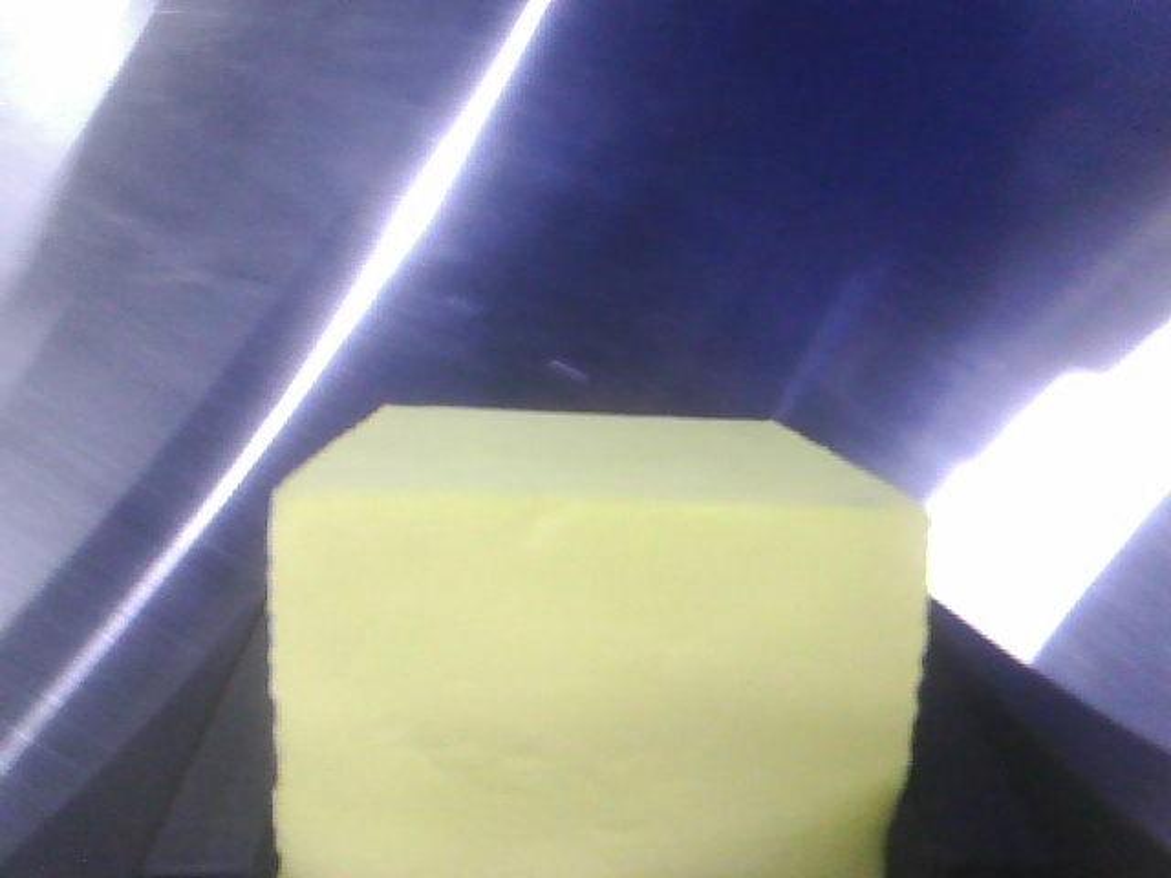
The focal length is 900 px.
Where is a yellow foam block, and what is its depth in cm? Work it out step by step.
Location: (582, 644)
Edges: (275, 643), (921, 643)
Apparent size = 921 - 275 = 646 px
Real size ≈ 5.3 cm
Depth = focal length * real size / apparent size = 900 * 5.3 / 646 = 7.4 cm
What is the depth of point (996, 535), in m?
0.16
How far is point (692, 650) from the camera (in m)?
0.07
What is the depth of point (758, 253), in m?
0.16
